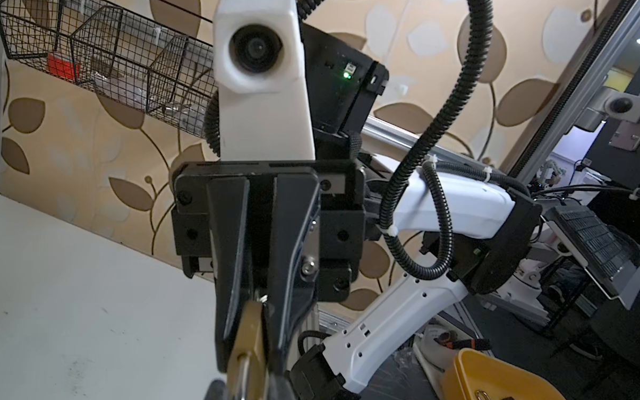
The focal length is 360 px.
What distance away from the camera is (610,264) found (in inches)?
27.76

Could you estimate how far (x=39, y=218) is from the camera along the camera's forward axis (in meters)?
0.64

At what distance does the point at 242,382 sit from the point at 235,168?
104mm

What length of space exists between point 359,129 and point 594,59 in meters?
0.58

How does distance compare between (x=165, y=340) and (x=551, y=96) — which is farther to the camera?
(x=551, y=96)

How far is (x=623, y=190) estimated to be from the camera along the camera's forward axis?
0.62 m

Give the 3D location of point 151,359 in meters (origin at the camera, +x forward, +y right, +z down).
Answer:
(0.529, -0.271, 0.239)

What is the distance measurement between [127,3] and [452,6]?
0.57 metres

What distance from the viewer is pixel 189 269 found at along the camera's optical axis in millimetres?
195

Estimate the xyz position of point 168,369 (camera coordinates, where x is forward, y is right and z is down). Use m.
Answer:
(0.529, -0.241, 0.252)

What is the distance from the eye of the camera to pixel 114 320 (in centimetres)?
54.9

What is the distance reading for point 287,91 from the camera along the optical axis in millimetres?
162

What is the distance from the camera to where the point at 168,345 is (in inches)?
22.26

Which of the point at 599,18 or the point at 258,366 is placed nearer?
the point at 258,366

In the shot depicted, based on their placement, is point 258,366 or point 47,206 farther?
point 47,206

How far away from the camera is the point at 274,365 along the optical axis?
4.41 inches

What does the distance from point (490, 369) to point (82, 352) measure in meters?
0.78

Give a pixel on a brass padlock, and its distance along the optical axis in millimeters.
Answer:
(247, 341), 107 millimeters
